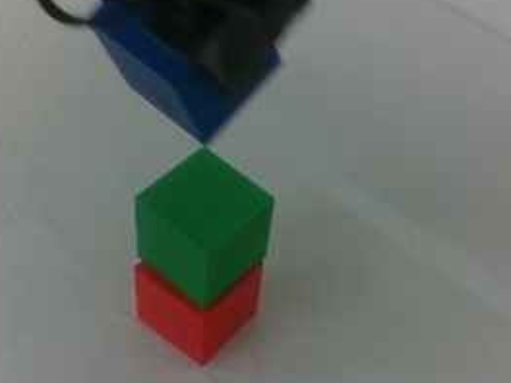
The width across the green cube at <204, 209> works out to 6.8 cm.
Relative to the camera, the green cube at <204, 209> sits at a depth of 42.5 cm.
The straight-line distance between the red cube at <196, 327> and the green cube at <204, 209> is 7.4 cm.
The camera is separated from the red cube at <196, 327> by 46.7 cm.
